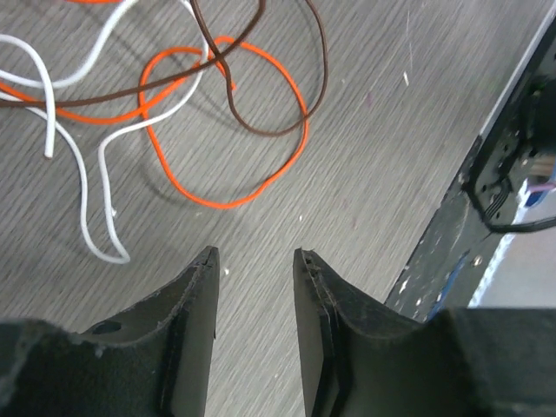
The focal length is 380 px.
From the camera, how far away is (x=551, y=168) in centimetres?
38.2

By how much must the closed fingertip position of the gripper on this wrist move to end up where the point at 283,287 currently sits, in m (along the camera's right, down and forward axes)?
(0.010, 0.024, 0.057)

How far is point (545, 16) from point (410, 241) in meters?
0.236

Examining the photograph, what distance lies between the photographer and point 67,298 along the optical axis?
141mm

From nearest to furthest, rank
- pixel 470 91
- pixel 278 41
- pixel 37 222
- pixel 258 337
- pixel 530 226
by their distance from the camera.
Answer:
pixel 37 222 → pixel 278 41 → pixel 258 337 → pixel 470 91 → pixel 530 226

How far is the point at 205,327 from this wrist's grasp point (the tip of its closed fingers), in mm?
49

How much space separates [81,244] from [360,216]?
0.510 ft

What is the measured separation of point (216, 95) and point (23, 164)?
78 millimetres

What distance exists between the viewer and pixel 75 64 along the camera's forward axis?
0.418 ft

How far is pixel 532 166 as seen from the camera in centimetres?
33.8

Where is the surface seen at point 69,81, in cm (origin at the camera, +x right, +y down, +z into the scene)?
(-7.2, -4.4, 12.7)

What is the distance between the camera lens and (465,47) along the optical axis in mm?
263

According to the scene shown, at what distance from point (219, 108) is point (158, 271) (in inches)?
2.97

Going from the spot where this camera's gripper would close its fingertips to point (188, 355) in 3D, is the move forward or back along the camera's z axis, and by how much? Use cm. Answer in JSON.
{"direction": "back", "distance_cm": 6.9}

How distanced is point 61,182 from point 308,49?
12.7 centimetres

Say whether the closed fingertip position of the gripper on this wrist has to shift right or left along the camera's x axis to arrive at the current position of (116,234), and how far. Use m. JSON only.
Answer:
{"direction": "left", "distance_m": 0.057}

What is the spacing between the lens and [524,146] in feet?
1.035

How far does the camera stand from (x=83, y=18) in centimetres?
12.6

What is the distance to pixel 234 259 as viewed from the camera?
0.183m

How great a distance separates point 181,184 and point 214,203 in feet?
0.059

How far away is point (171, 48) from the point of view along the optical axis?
0.477ft

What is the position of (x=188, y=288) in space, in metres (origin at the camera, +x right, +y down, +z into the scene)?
(-0.023, 0.021, 0.098)

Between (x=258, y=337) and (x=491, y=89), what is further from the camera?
(x=491, y=89)

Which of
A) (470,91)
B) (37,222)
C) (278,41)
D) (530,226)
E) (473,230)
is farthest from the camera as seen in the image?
(530,226)

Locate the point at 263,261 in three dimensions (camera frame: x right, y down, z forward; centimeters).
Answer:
(-0.8, 2.7, 19.4)

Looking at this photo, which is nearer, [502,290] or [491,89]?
[491,89]
